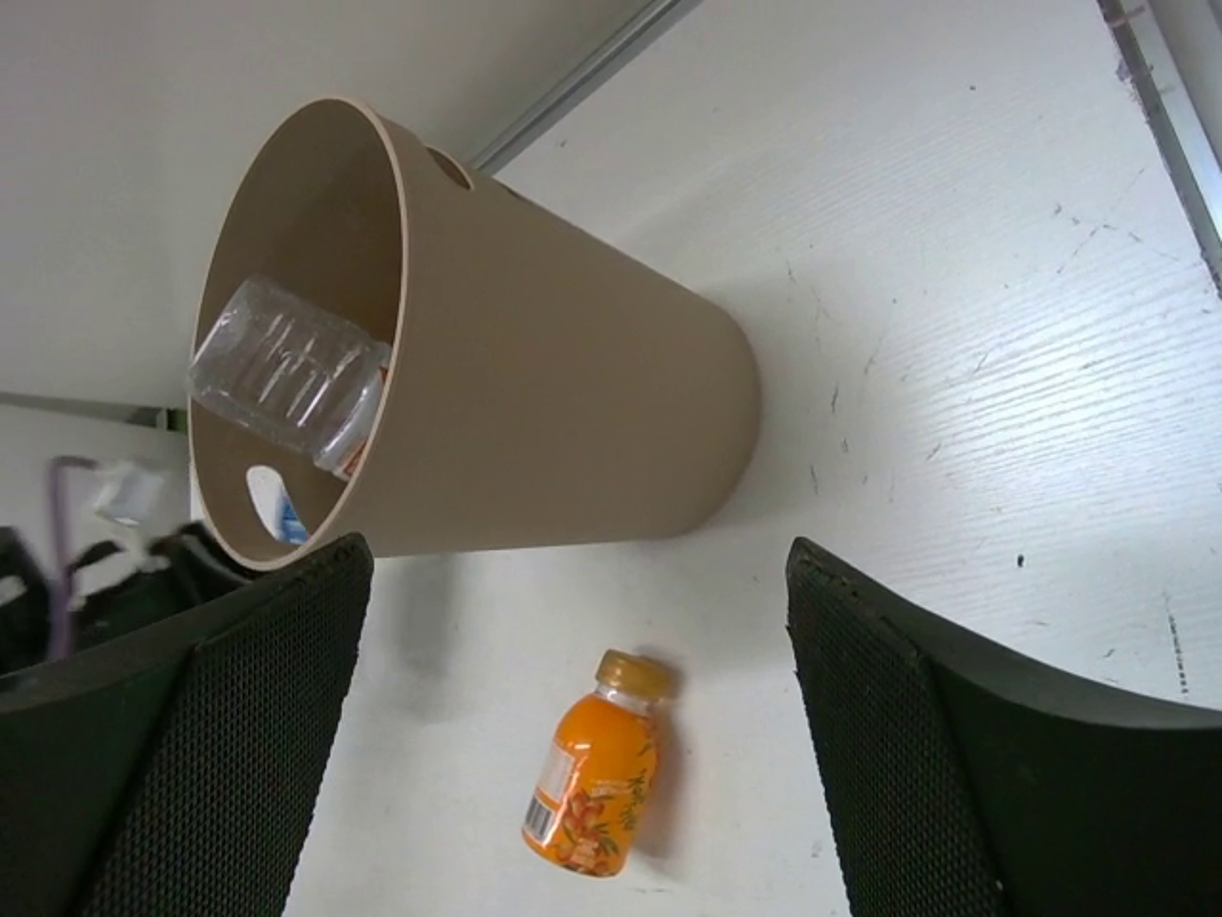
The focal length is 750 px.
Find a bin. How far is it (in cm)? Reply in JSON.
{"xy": [556, 384], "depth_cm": 29.9}
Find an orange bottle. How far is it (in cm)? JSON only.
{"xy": [596, 788], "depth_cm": 41.4}
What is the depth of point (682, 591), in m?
0.458
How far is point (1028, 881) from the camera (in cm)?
6.7
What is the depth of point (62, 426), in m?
1.006
